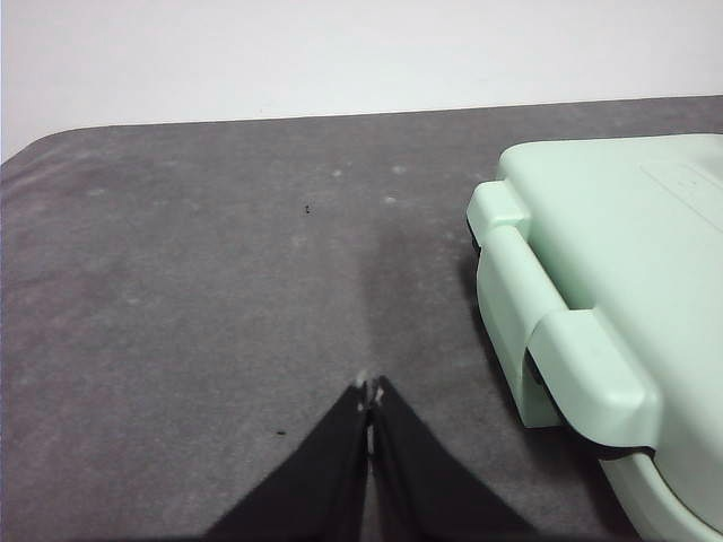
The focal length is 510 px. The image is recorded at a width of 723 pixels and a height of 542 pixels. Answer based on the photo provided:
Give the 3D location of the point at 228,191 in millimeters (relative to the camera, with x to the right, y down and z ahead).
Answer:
(-135, -77, 492)

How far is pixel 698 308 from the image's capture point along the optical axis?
186 millimetres

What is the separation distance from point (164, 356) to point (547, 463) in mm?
216

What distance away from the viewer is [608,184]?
10.82 inches

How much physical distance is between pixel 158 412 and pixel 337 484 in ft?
0.724

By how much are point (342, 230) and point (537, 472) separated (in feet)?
0.815

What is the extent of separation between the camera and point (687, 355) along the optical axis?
6.63 inches

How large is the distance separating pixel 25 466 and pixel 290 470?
229 mm

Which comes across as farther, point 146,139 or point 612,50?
point 612,50

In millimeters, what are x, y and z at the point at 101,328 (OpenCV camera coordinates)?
(-170, 36, 326)

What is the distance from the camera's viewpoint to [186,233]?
42.6cm

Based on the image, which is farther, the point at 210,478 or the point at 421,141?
the point at 421,141

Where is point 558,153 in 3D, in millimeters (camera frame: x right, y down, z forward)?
(115, -73, 315)

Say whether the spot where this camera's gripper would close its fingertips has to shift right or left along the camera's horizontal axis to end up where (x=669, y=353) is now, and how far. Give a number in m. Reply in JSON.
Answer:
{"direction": "right", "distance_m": 0.098}

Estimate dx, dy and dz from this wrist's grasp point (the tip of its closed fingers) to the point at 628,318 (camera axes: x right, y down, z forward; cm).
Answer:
(9.4, -1.2, 6.6)

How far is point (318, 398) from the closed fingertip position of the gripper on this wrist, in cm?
15.8

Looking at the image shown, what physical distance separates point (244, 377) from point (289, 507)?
225mm

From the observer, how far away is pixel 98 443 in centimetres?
25.3

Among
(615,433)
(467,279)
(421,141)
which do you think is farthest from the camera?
(421,141)

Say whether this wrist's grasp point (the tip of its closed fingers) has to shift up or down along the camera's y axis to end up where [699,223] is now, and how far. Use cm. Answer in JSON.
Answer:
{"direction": "up", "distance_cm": 5.2}

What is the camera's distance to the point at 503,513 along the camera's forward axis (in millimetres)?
70

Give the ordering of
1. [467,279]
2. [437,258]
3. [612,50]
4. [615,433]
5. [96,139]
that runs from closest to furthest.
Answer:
[615,433] < [467,279] < [437,258] < [96,139] < [612,50]

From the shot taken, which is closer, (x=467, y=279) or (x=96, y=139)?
(x=467, y=279)

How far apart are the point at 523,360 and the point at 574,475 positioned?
6.0 cm

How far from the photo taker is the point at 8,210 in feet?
1.540

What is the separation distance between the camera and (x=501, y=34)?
65.5 centimetres

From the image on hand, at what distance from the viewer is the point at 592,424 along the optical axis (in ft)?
0.565
